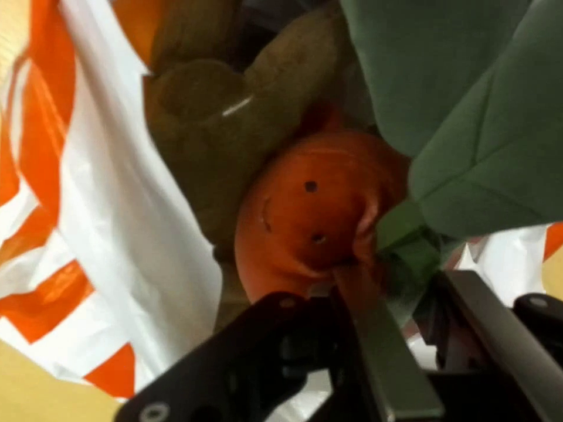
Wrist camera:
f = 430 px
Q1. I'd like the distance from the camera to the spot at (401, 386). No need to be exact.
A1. 8 cm

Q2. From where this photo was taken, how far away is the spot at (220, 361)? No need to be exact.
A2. 9 cm

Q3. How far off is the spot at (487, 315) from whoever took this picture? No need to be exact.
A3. 10 cm

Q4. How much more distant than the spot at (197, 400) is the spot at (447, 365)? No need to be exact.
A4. 4 cm

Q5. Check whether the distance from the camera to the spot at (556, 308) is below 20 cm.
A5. yes

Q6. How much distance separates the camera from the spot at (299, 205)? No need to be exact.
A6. 13 cm

